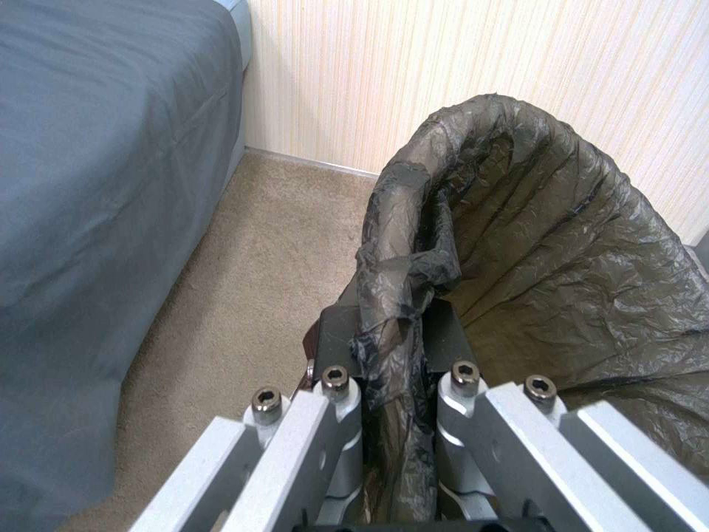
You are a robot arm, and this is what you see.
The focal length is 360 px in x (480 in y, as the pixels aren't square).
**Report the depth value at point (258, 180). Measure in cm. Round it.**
84 cm.

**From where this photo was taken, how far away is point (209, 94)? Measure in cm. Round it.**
53 cm.

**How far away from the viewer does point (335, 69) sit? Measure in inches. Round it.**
31 in.

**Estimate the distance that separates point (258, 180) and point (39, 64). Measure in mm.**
466 mm.

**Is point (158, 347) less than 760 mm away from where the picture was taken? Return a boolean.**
True

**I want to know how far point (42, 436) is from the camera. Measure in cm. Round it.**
28 cm.

